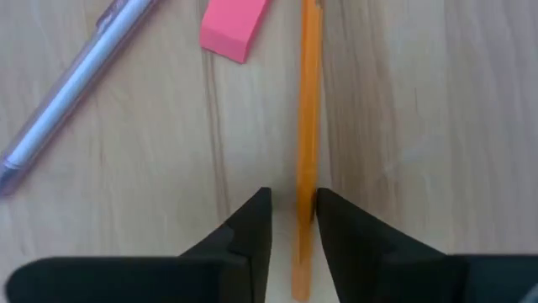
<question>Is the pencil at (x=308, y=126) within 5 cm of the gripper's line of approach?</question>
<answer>yes</answer>
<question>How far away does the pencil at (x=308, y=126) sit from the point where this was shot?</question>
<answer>9.9 cm</answer>
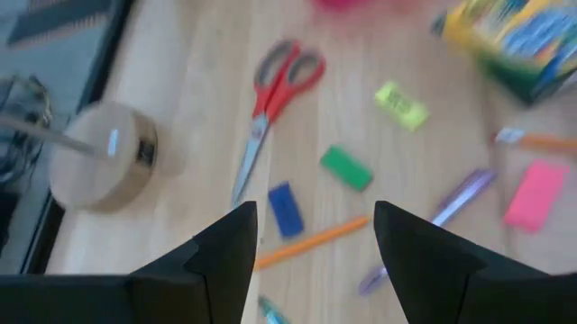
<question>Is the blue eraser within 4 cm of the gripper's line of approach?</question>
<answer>no</answer>
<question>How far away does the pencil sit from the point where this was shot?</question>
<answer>24.5 cm</answer>
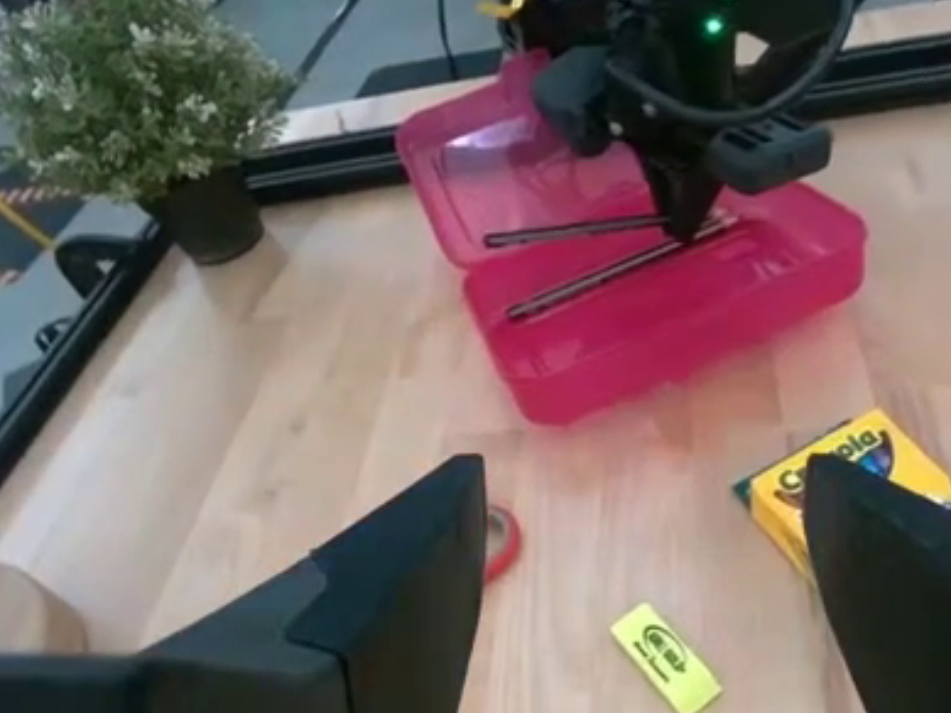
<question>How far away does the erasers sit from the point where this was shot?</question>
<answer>32.5 cm</answer>
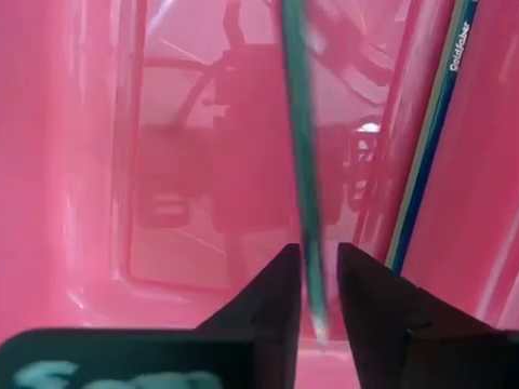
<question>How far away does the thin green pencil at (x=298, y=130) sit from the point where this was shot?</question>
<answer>11.7 cm</answer>
